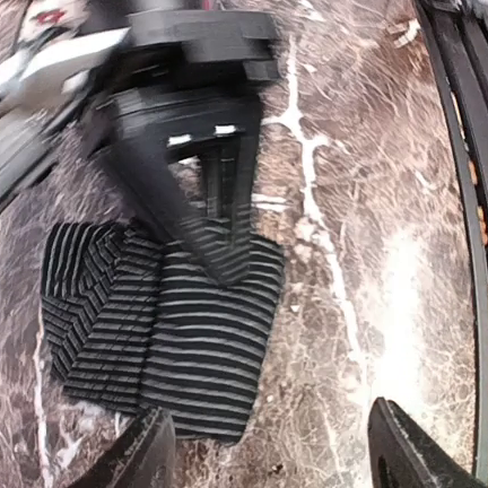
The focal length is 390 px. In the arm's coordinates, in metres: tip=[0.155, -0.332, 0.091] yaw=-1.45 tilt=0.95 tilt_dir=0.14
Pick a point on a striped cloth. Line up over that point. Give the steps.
Striped cloth: at (145, 334)
Where the gripper would land: (276, 424)
Error right in the image ≈ -0.057 m
Error up in the image ≈ 0.037 m
Image right, in the arm's axes = (cos(yaw), sin(yaw)) = (cos(-1.45), sin(-1.45)) = (0.121, -0.993)
Image up, in the arm's axes = (-sin(yaw), cos(yaw)) = (0.993, 0.121)
Move = error right · image right + error up · image up = -0.057 · (0.121, -0.993) + 0.037 · (0.993, 0.121) = (0.030, 0.061) m
Target = tip + move = (0.155, -0.332) + (0.030, 0.061) = (0.185, -0.271) m
Length of the move = √(0.030² + 0.061²) = 0.068 m
Lined up before moving (within 0.02 m)? 0.068 ≥ 0.02, so no
